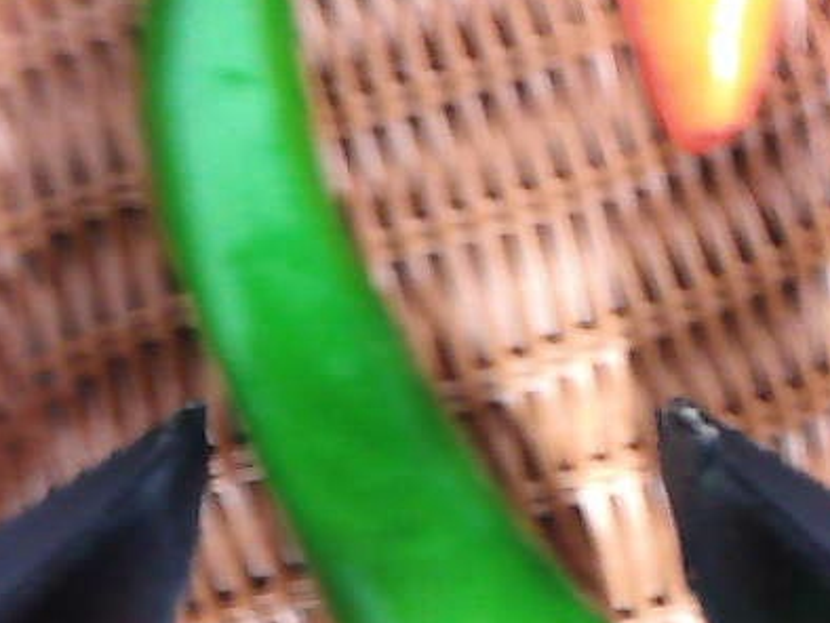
Is the long glossy green pepper at 302,365 leftward or rightward of the gripper?
Left

Should the gripper go up or down in the onboard camera view so it's aimed squarely at the long glossy green pepper at 302,365?
Up

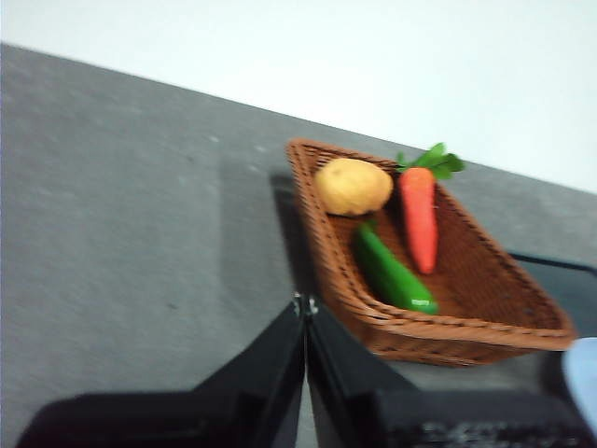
Is the basket at 474,282 leftward or rightward of the gripper?
Right

